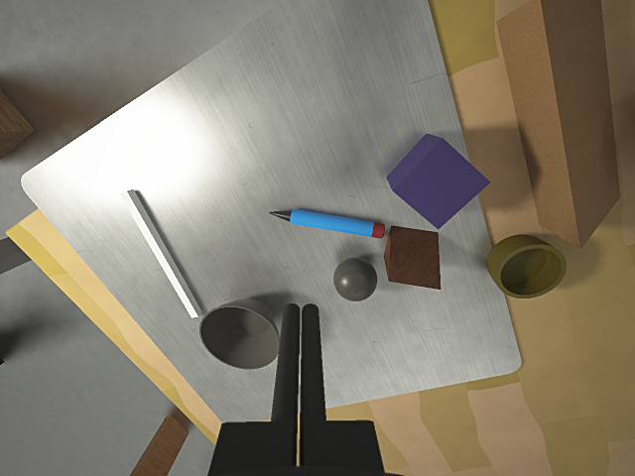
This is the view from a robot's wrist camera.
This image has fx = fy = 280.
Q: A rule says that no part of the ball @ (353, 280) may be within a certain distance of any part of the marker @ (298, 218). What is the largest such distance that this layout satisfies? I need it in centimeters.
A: 2.1
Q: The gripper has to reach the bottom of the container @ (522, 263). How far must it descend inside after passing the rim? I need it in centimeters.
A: 1.8
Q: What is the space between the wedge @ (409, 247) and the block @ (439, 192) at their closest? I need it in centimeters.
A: 1.8
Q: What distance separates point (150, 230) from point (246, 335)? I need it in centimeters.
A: 15.0
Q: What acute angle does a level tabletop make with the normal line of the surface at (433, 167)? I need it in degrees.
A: 90
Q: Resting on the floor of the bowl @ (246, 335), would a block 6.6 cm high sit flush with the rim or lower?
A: No
